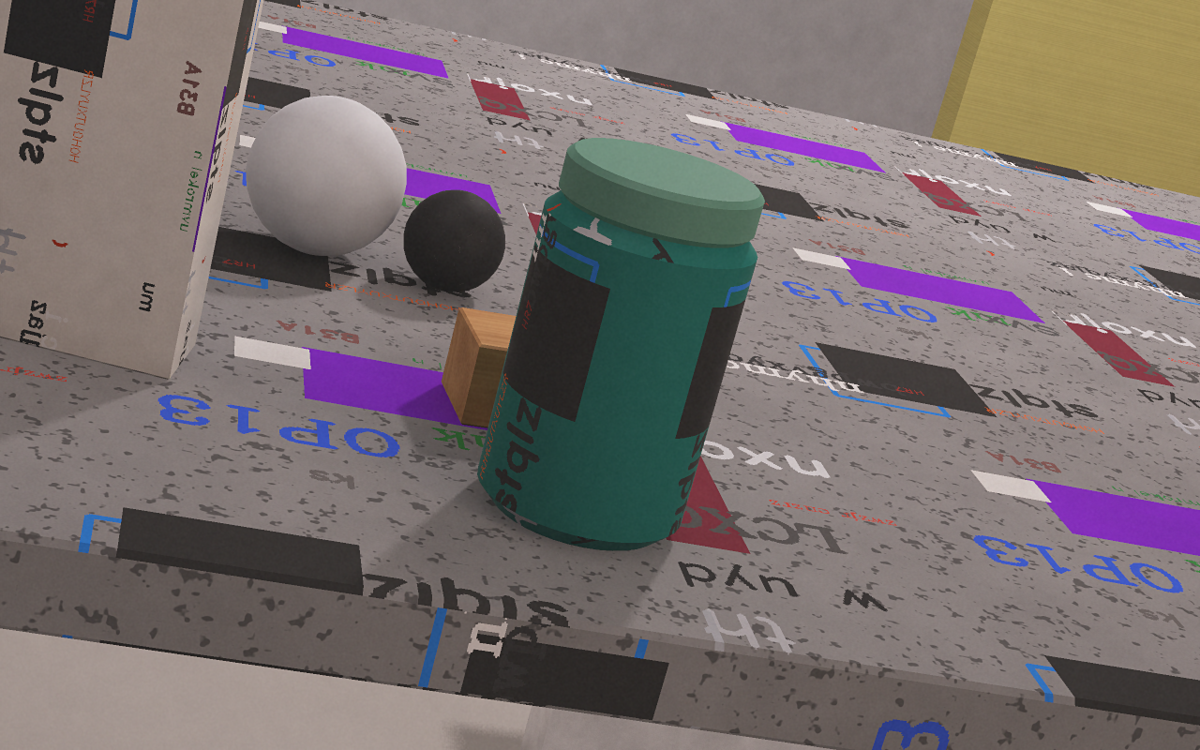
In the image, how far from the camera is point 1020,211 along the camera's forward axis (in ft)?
4.378

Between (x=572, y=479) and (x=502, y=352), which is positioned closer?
(x=572, y=479)

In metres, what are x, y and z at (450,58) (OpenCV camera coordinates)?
(-0.097, -0.206, 1.335)

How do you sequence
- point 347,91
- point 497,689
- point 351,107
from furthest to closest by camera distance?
point 347,91, point 351,107, point 497,689

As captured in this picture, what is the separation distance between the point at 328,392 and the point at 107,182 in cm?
10.7

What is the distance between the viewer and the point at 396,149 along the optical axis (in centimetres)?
84.9

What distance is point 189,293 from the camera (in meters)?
0.690

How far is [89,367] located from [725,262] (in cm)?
22.1

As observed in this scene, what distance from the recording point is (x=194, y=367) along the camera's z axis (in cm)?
71.1

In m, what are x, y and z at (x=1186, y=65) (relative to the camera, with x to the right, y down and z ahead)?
(0.716, -0.379, 2.507)

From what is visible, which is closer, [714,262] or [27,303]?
[714,262]

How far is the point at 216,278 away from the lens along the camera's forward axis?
805mm

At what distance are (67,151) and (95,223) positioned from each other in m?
0.025

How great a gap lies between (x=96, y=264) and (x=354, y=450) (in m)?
0.106

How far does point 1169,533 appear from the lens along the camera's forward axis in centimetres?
80.5

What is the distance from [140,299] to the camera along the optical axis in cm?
68.4

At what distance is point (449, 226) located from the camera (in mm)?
839
